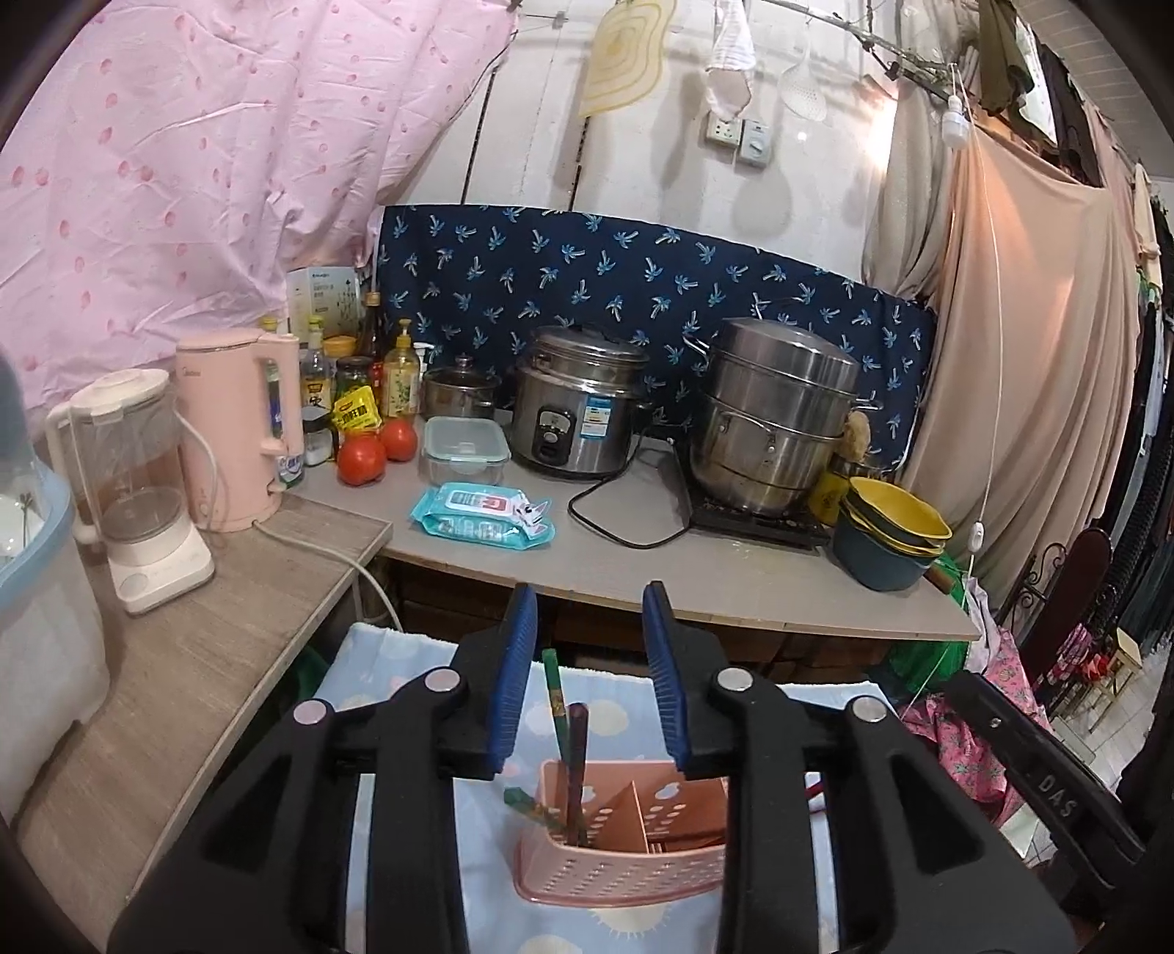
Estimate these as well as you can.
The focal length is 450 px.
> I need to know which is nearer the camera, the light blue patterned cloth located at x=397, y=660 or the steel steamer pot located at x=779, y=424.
the light blue patterned cloth
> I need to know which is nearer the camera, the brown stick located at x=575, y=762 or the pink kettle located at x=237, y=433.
the brown stick
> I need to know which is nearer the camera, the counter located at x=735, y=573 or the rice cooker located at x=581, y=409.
the counter
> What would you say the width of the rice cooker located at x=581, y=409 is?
22 cm
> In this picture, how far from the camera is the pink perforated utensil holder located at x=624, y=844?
22 cm
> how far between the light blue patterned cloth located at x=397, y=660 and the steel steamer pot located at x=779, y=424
65 cm
